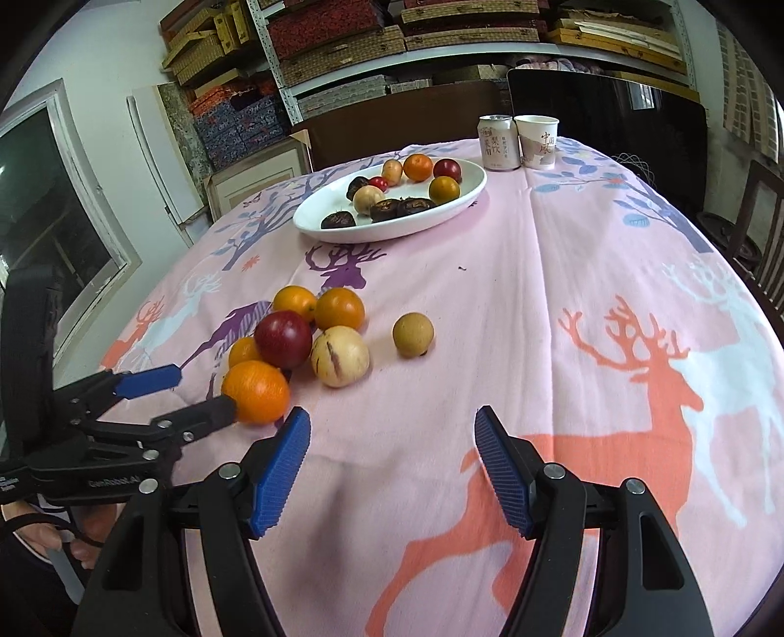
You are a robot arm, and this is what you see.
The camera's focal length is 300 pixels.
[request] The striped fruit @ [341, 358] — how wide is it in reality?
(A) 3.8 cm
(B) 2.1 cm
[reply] (A) 3.8 cm
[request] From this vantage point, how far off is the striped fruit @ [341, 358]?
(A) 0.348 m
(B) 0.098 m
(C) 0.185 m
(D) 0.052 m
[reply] (C) 0.185 m
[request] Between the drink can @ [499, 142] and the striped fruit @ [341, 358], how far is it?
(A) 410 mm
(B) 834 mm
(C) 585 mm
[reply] (A) 410 mm
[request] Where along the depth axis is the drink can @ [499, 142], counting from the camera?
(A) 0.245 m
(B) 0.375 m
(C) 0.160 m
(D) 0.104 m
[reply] (B) 0.375 m
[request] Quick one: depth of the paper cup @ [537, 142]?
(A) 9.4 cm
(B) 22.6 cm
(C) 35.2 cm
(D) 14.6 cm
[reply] (C) 35.2 cm
